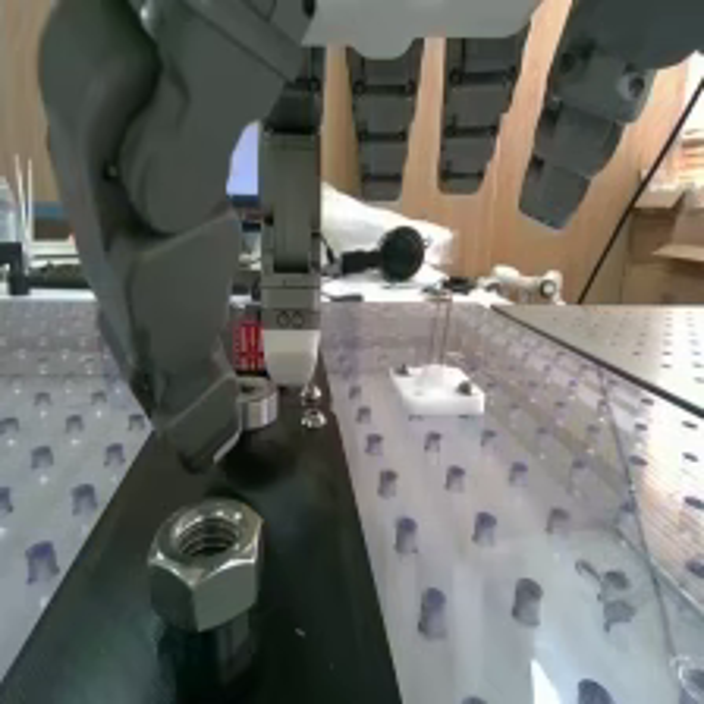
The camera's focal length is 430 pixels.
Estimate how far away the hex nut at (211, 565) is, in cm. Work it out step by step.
True size ≈ 1.8 cm
Opposite edges: (149, 565), (259, 565)
Apparent size = 259 - 149 = 110 px
Depth = focal length * true size / apparent size = 430 * 1.8 / 110 = 7.0 cm
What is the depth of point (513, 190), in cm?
265.1
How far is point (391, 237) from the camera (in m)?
1.001
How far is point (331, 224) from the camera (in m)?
1.070
